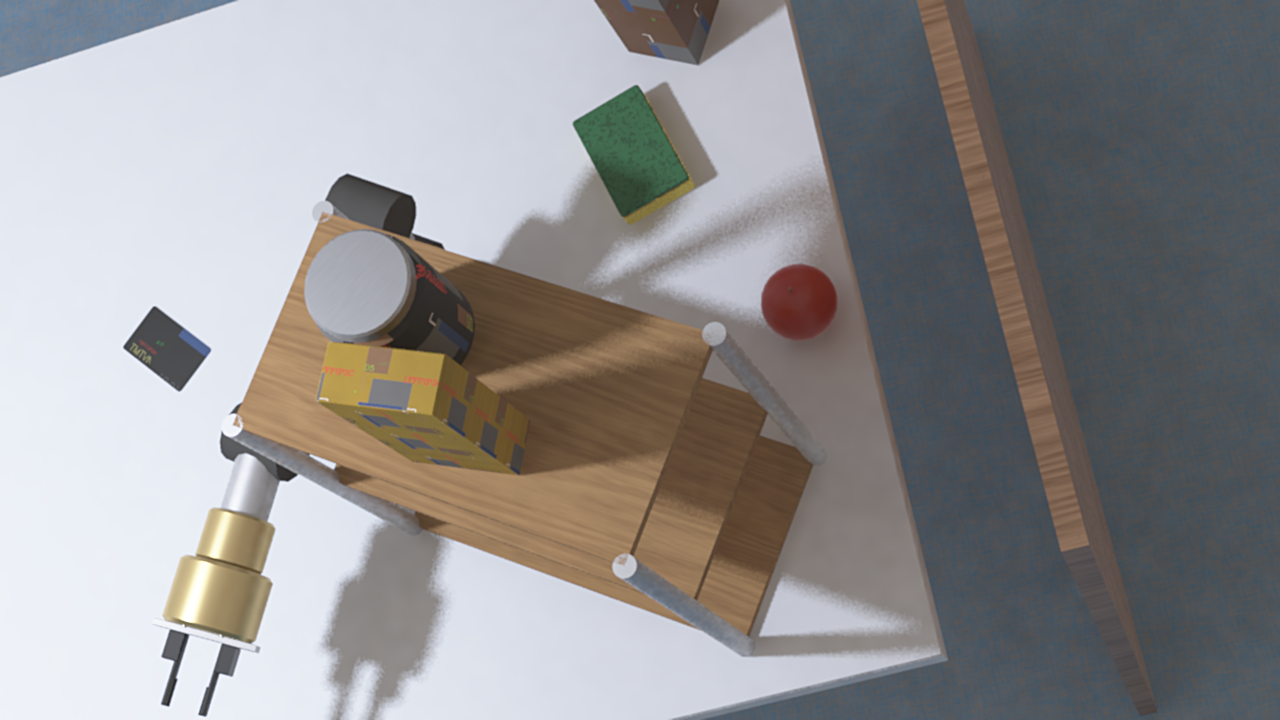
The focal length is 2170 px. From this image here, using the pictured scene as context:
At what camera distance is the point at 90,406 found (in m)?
2.193

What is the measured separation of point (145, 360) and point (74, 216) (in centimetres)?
18.9

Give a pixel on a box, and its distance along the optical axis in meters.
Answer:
[423, 407], 1.458 meters

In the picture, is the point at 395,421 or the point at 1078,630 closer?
the point at 395,421

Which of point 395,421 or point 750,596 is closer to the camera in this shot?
point 395,421

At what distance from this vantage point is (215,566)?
187.3 cm

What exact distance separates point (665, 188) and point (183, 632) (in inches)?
23.71

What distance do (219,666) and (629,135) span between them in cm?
62.8

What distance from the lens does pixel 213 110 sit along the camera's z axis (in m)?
2.250

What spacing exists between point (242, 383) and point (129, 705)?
330mm

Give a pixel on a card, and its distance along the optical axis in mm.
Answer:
[167, 348], 2186 mm

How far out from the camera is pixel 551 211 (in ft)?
6.930

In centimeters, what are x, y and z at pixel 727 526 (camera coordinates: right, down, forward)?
(7.9, 15.0, 196.5)

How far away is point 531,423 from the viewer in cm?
163.2

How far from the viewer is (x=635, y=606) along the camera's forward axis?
77.73 inches

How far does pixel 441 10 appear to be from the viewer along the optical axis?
7.246 feet

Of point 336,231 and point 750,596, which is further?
point 750,596

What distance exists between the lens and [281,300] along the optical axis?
2167mm

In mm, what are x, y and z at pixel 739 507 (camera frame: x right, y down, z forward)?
(90, 133, 1967)
